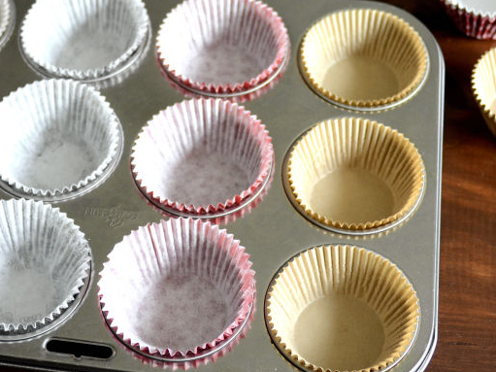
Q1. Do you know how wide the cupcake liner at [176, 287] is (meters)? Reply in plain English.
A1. The real-world width of the cupcake liner at [176, 287] is close to 0.070 metres.

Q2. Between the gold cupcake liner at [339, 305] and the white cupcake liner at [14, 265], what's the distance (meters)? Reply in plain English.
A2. As the crow flies, the gold cupcake liner at [339, 305] to the white cupcake liner at [14, 265] is 0.149 metres.

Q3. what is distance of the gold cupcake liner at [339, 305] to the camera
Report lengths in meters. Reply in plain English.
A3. The image puts the gold cupcake liner at [339, 305] at a depth of 0.587 metres.

